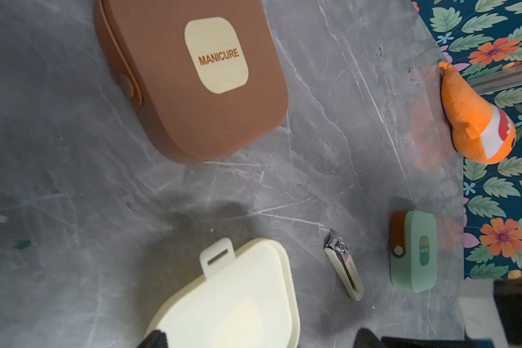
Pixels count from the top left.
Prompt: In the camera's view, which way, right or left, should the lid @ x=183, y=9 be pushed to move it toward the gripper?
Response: Right

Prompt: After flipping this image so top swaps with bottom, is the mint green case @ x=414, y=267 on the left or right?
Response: Right

